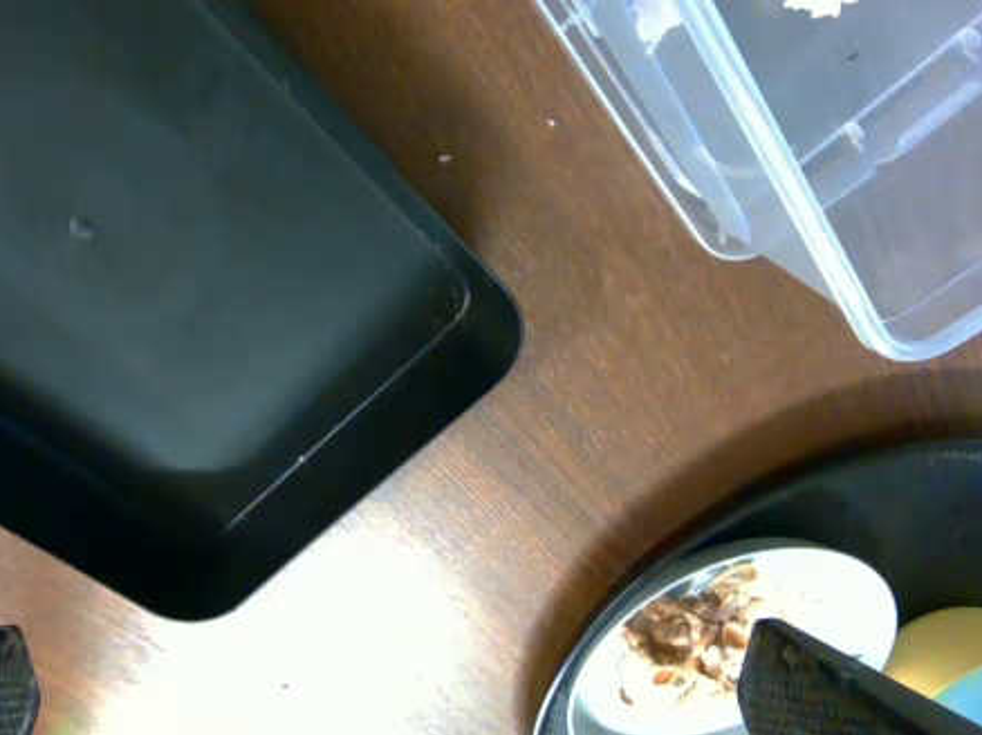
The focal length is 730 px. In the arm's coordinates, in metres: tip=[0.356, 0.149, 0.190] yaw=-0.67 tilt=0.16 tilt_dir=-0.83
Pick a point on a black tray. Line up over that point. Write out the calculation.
Black tray: pixel (971, 516)
Going straight down, the gripper lands at: (311, 247)
Offset right in the image ≈ 0.347 m
Offset up in the image ≈ -0.156 m
Image right, in the arm's axes = (cos(yaw), sin(yaw)) = (cos(-0.67), sin(-0.67)) = (0.784, -0.621)
Image up, in the arm's axes = (-sin(yaw), cos(yaw)) = (0.621, 0.784)
Move = offset right · image right + offset up · image up = 0.347 · (0.784, -0.621) + (-0.156) · (0.621, 0.784) = (0.175, -0.338) m
Goal = tip + move = (0.356, 0.149) + (0.175, -0.338) = (0.531, -0.189) m
Length of the move = √(0.175² + (-0.338)²) = 0.381 m
Lined up to begin with (within 0.02 m)? 0.381 ≥ 0.02, so no
